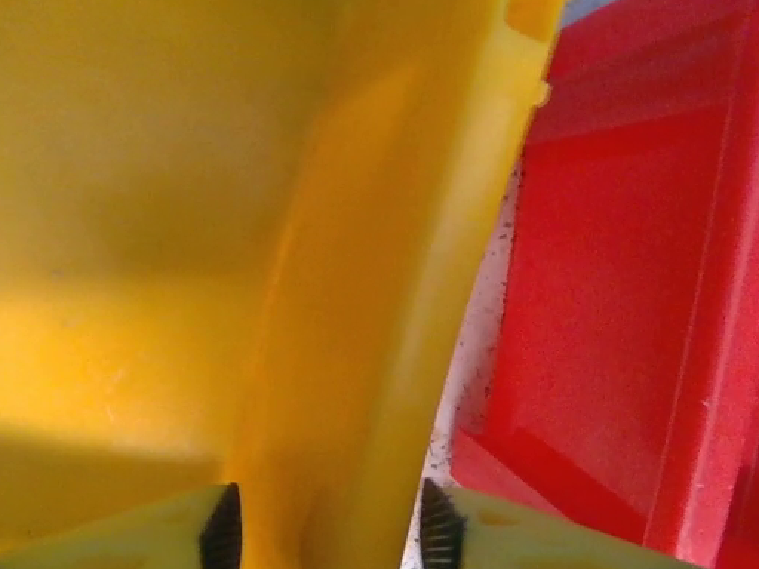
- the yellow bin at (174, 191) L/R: left
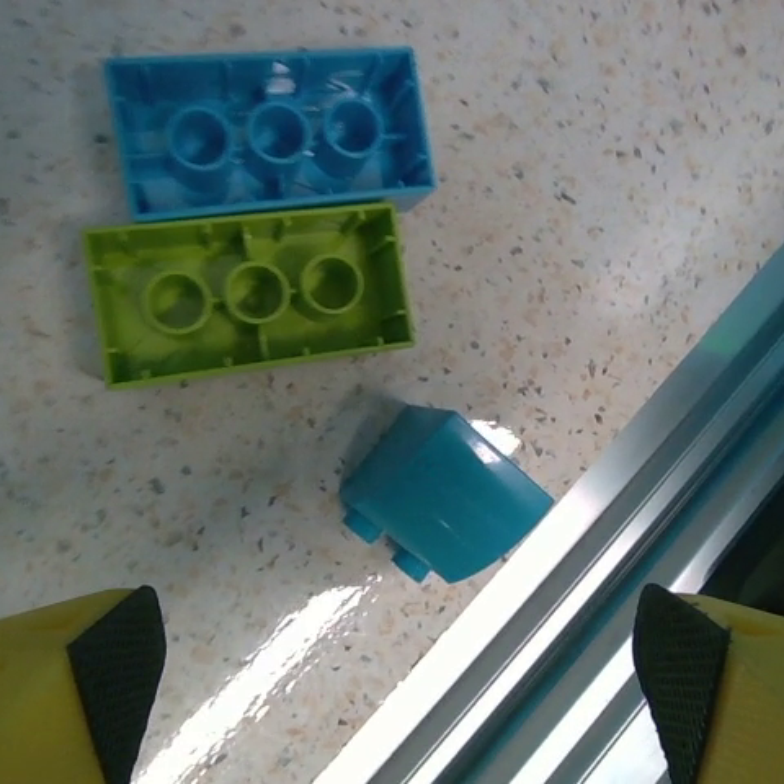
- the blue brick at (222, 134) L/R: left
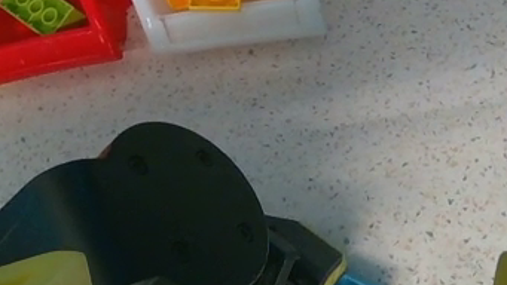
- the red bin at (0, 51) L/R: left
